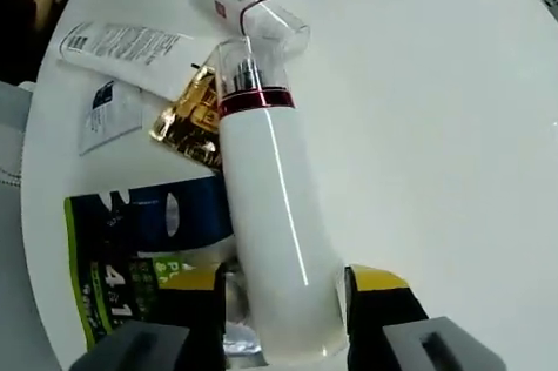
how wide would u say the slim white bottle at (291, 265) is
Roughly is fine.

Roughly 4 centimetres

From this vantage point, how far off is the slim white bottle at (291, 265)? Roughly is fine.

Roughly 9 centimetres

